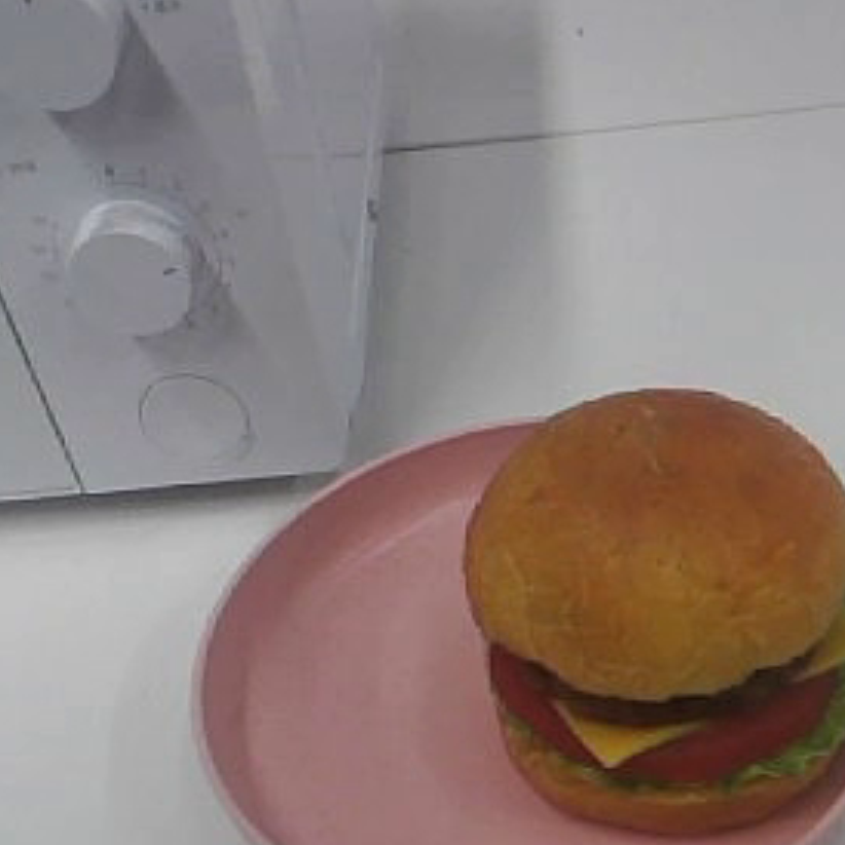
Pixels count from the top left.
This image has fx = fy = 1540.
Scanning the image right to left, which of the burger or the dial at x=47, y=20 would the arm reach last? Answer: the dial
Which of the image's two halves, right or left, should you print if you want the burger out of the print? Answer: left
